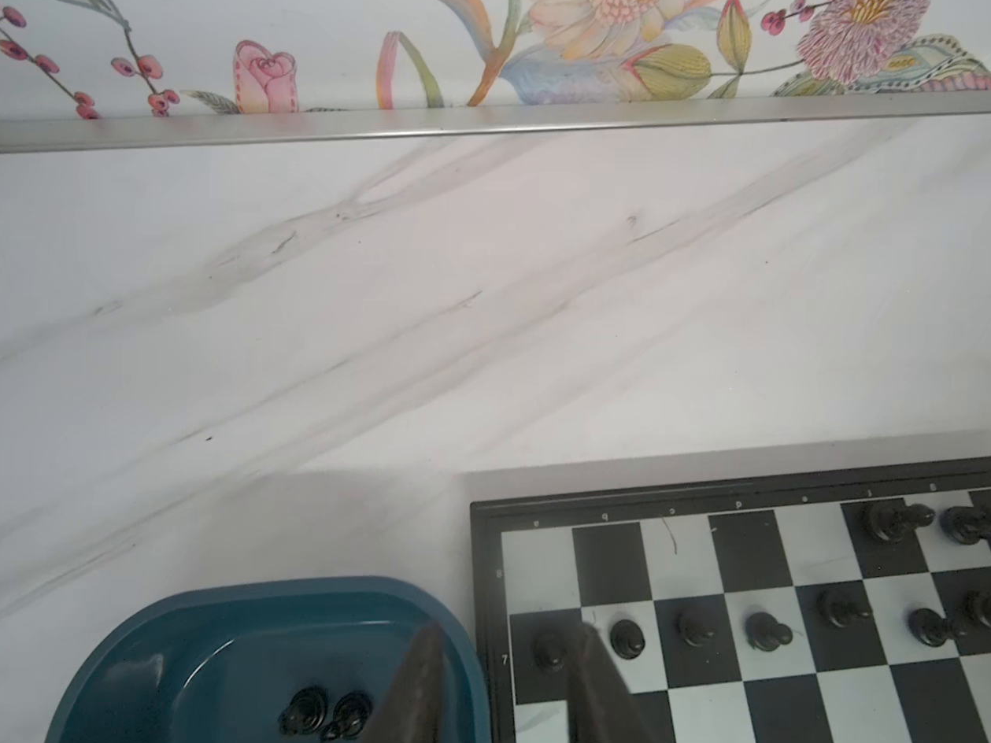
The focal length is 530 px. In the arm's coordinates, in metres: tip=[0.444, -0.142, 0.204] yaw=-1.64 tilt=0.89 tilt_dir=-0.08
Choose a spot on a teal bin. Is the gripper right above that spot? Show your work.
Teal bin: at (265, 593)
Where the gripper would land: (493, 631)
Gap right in the picture ≈ -0.092 m
Gap up in the picture ≈ 0.016 m
Picture right, in the arm's axes = (cos(yaw), sin(yaw)) = (cos(-1.64), sin(-1.64)) = (-0.069, -0.998)
Picture up, in the arm's axes = (-sin(yaw), cos(yaw)) = (0.998, -0.069)
Move = gap right × picture right + gap up × picture up = -0.092 × (-0.069, -0.998) + 0.016 × (0.998, -0.069) = (0.022, 0.091) m
Goal = tip + move = (0.444, -0.142) + (0.022, 0.091) = (0.466, -0.051) m
Length of the move = √(0.022² + 0.091²) = 0.094 m
Lined up (within 0.02 m)? 0.094 ≥ 0.02, so no
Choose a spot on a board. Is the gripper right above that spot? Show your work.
Board: at (821, 722)
Where the gripper would land: (493, 631)
Gap right in the picture ≈ 0.150 m
Gap up in the picture ≈ -0.036 m
Picture right, in the arm's axes = (cos(yaw), sin(yaw)) = (cos(-1.64), sin(-1.64)) = (-0.069, -0.998)
Picture up, in the arm's axes = (-sin(yaw), cos(yaw)) = (0.998, -0.069)
Move = gap right × picture right + gap up × picture up = 0.150 × (-0.069, -0.998) + (-0.036) × (0.998, -0.069) = (-0.046, -0.147) m
Goal = tip + move = (0.444, -0.142) + (-0.046, -0.147) = (0.398, -0.289) m
Length of the move = √((-0.046)² + (-0.147)²) = 0.154 m
Lined up (within 0.02 m)? 0.154 ≥ 0.02, so no
